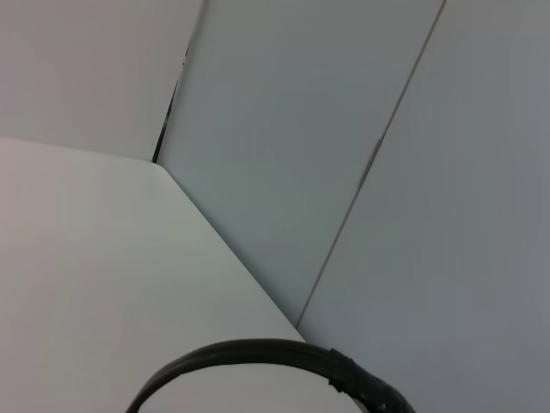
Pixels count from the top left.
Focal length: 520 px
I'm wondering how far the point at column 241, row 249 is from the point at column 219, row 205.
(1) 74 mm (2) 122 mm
1
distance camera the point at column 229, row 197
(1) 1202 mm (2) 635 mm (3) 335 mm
2
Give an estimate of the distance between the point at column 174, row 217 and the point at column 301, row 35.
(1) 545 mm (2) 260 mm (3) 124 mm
2
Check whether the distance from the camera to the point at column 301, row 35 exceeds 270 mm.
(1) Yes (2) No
1
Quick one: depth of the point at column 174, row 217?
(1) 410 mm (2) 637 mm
2
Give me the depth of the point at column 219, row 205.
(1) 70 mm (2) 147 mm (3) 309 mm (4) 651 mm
4
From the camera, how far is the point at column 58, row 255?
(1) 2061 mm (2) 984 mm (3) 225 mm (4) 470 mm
4
